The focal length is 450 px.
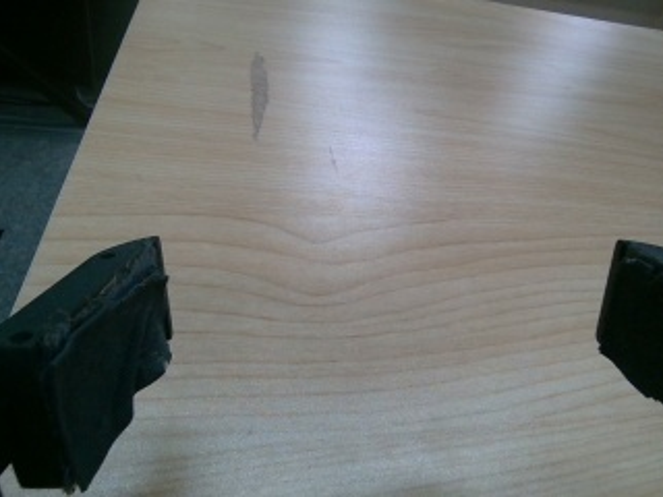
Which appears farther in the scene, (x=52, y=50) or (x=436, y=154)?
(x=52, y=50)

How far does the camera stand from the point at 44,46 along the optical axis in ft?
3.94

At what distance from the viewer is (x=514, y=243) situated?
0.19 metres

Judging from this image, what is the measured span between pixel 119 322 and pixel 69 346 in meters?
0.01

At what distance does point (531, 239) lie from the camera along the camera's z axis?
19.5 centimetres

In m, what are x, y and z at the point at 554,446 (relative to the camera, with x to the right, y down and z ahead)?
(0.065, 0.057, 0.128)

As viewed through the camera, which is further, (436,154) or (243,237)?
(436,154)

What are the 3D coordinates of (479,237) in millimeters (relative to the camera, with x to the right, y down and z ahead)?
(63, -5, 189)

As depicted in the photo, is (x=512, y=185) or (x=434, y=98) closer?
(x=512, y=185)

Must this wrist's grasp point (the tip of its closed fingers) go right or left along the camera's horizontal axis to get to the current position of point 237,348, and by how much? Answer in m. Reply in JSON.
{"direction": "left", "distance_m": 0.039}

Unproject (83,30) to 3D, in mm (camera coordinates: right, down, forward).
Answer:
(-654, -578, 1189)

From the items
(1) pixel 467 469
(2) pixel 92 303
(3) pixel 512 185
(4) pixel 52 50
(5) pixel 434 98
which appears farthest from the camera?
(4) pixel 52 50

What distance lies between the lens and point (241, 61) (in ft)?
0.87

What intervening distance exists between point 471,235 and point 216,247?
4.09 inches

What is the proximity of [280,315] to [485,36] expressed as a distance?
0.34 metres

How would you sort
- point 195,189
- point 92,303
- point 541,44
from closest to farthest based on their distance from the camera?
point 92,303 < point 195,189 < point 541,44

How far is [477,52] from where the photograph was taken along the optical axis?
1.138ft

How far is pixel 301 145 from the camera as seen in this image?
214mm

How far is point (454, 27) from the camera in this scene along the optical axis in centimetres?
38.0

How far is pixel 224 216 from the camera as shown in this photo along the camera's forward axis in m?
0.17

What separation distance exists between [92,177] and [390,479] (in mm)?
151

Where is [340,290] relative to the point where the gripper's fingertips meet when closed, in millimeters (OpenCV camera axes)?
(-8, 7, 42)

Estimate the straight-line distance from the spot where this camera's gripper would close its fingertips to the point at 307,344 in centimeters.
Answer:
3.8

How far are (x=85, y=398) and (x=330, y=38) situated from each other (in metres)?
0.30

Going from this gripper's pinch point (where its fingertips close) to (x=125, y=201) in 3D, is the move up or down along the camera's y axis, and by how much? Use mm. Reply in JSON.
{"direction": "up", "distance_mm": 25}

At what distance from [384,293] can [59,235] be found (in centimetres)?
11.3

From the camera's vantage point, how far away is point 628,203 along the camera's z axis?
0.23 m
